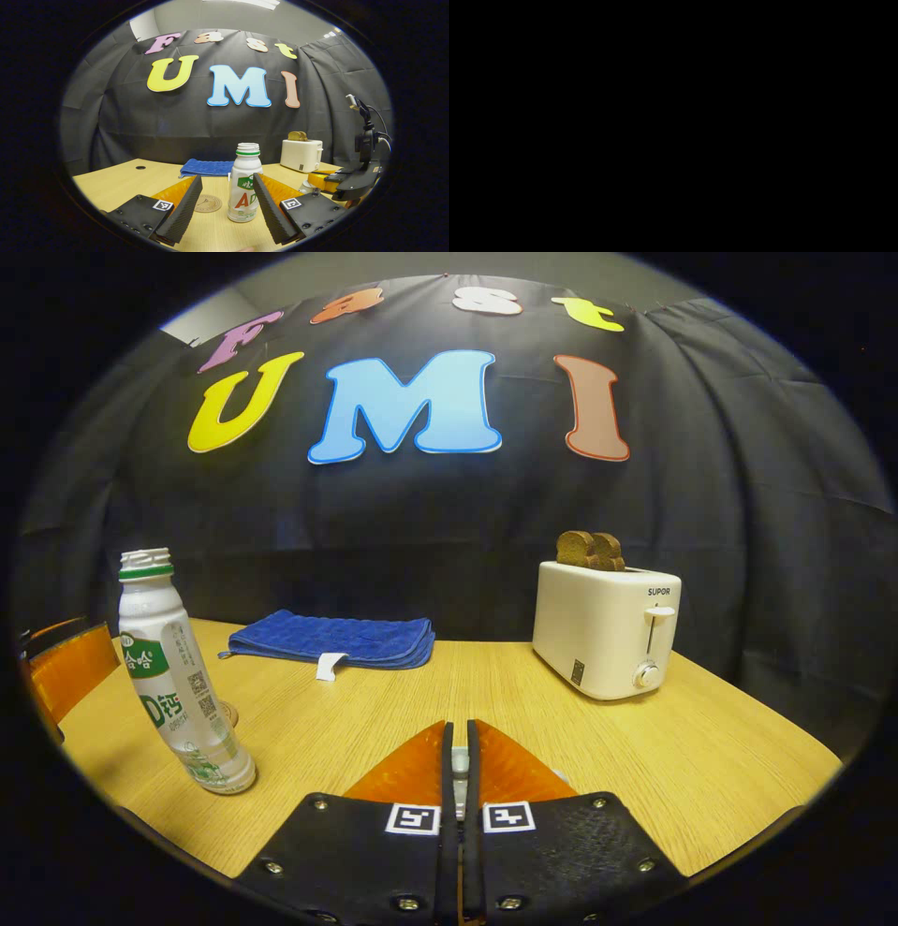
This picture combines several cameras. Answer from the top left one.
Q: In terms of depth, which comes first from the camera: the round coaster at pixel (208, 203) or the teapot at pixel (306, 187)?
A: The teapot
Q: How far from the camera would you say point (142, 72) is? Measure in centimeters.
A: Roughly 56.0 centimeters
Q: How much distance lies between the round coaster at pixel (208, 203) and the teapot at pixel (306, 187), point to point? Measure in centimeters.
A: Roughly 27.1 centimeters
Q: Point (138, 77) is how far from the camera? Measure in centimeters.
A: Roughly 55.6 centimeters
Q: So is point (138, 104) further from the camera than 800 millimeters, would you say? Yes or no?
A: No
